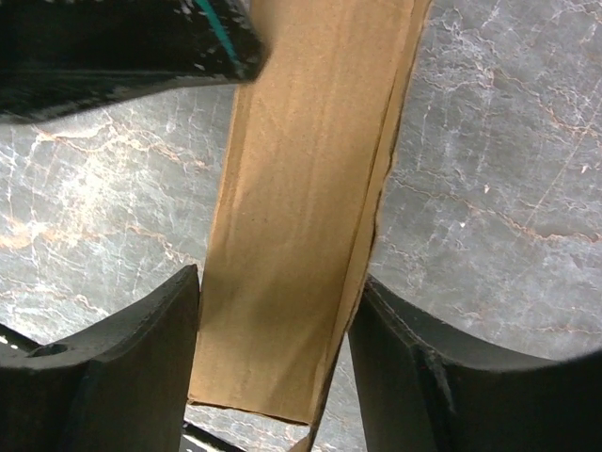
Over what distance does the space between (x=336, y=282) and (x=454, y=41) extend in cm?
15.9

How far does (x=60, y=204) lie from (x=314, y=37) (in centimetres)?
17.1

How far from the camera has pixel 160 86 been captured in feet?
0.340

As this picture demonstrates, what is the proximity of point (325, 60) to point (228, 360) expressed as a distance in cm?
10.5

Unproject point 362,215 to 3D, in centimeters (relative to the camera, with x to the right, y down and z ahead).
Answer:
(1.9, -0.3, 13.1)

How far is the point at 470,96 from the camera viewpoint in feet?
0.742

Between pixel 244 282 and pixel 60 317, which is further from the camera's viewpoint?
pixel 60 317

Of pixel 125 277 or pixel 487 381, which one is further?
pixel 125 277

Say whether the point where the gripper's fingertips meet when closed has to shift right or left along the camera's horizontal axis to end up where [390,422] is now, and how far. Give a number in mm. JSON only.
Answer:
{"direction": "right", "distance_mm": 31}

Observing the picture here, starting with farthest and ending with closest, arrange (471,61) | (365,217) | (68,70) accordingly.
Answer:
(471,61), (365,217), (68,70)

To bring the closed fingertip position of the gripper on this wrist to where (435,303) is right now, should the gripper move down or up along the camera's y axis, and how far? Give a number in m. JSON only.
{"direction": "down", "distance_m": 0.029}

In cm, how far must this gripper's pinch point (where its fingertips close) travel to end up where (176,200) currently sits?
9.8

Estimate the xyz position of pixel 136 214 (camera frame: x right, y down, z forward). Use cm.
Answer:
(-9.1, -0.6, 22.0)

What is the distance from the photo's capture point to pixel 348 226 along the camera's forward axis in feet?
0.432

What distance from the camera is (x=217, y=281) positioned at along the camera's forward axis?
0.449ft

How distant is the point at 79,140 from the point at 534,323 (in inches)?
11.29

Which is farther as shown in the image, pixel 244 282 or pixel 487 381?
pixel 244 282

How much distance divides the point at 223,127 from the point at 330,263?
0.116m

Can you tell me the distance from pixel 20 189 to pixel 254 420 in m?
0.193

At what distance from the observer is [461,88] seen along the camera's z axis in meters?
0.225

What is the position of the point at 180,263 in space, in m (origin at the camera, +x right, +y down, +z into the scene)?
(-0.069, 0.021, 0.228)

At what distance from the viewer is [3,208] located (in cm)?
21.2

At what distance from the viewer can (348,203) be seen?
131mm

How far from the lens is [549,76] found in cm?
22.8

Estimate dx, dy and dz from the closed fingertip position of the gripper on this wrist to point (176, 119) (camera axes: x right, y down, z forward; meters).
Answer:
(-0.056, -0.074, 0.064)

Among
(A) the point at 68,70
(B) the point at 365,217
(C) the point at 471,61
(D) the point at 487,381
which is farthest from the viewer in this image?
(C) the point at 471,61

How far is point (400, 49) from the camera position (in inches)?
4.81
